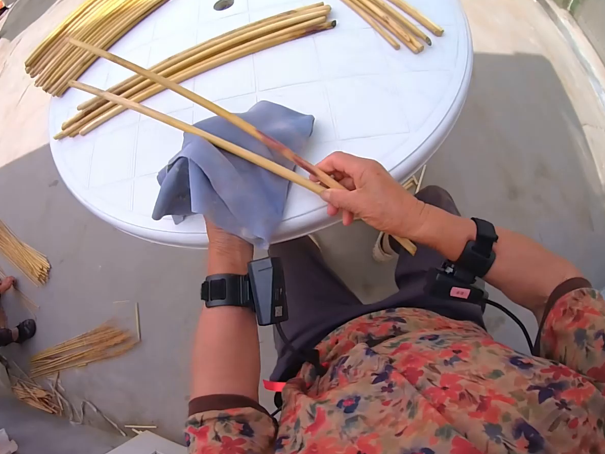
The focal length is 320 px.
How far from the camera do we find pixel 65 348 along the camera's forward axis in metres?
1.155

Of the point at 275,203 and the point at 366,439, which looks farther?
the point at 275,203

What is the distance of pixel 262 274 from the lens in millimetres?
323

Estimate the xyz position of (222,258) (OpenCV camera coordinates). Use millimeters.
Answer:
(-89, 36, 345)

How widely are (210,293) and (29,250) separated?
169.1cm

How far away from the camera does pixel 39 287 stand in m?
1.231

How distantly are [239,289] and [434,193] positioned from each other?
45.9 cm

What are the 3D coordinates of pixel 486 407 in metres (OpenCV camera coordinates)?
(0.139, 0.126, 0.171)

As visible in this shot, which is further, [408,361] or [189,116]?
[189,116]

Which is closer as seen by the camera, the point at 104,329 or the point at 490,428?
the point at 490,428

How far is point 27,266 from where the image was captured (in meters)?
1.242

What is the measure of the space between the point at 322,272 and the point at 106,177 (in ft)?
1.446

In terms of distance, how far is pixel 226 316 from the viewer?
1.036ft

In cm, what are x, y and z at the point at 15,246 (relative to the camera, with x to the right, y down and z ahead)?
(-166.3, 11.7, 127.0)

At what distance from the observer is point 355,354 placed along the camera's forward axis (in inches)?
13.05

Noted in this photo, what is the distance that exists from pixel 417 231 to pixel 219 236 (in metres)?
0.212

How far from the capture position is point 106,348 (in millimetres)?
1109

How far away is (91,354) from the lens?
1.121 m

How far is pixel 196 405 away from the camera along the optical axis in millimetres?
280

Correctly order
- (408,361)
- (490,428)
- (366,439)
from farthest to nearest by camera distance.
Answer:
(408,361) → (366,439) → (490,428)

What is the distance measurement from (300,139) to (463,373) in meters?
0.301

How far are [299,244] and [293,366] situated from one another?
26.9 centimetres

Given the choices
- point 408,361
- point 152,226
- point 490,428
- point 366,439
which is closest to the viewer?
point 490,428
